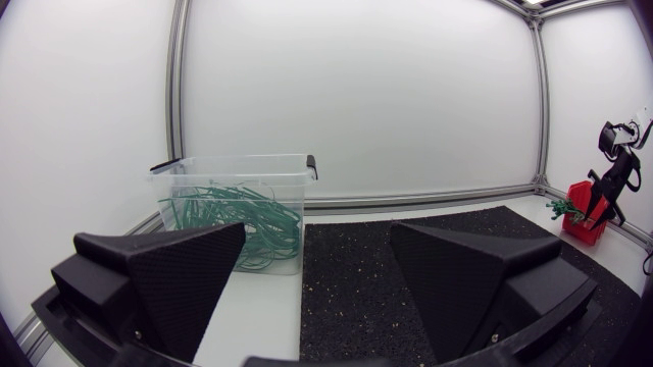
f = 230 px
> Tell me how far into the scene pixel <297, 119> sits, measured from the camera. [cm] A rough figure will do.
Estimated at 61 centimeters.
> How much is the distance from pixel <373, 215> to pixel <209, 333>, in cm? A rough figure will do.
That's roughly 48 centimeters.
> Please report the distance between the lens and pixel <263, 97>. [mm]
Looks like 590 millimeters.
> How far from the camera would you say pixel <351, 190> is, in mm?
About 647 millimeters from the camera.
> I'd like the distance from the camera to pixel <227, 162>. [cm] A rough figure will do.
I'd say 47 centimeters.
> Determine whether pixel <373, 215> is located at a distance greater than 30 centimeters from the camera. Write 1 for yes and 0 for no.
1
